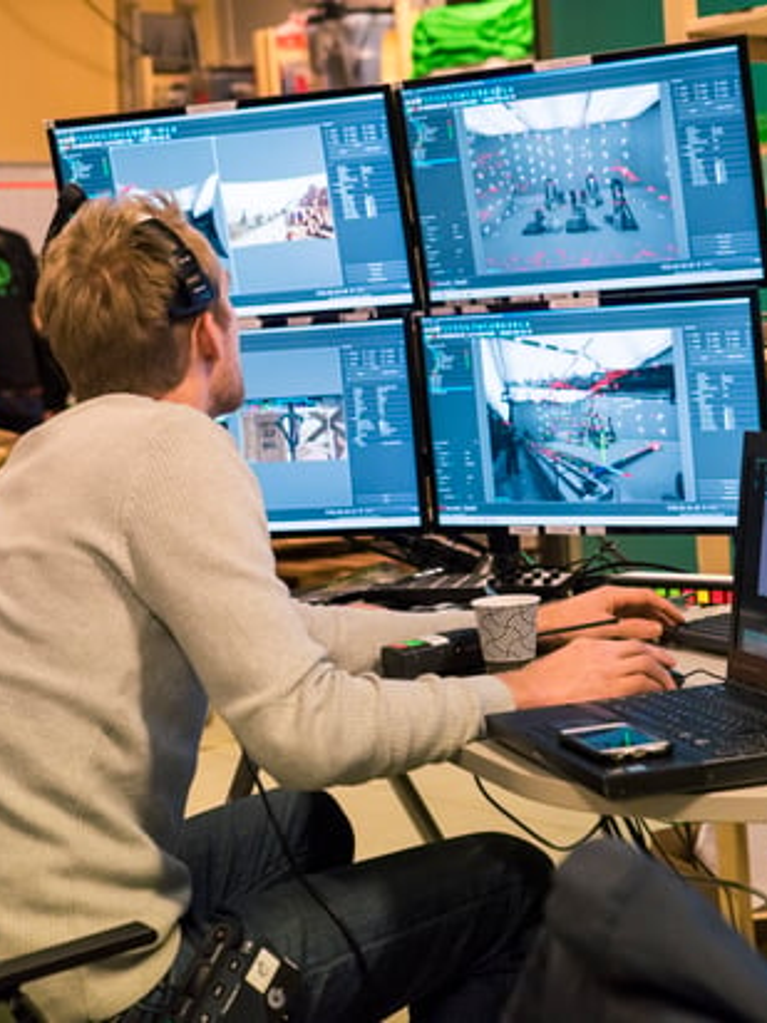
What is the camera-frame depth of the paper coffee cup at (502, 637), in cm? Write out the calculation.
Edges: (506, 594), (506, 670)
Real span across the view ~ 9.2 cm
Span in the image = 670 - 594 = 76 px
Focal length ~ 1840 px
Depth = focal length * real span / span in the image = 1840 * 9.2 / 76 = 222.7 cm
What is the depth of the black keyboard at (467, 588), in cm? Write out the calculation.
Edges: (330, 597), (573, 581)
Real span across the view ~ 37.8 cm
Span in the image = sqrt((573 - 330)**2 + (597 - 581)**2) = 244 px
Depth = focal length * real span / span in the image = 1840 * 37.8 / 244 = 285.0 cm
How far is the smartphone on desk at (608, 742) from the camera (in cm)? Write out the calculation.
Edges: (561, 741), (669, 741)
Real span across the view ~ 10.4 cm
Span in the image = 669 - 561 = 108 px
Depth = focal length * real span / span in the image = 1840 * 10.4 / 108 = 177.2 cm
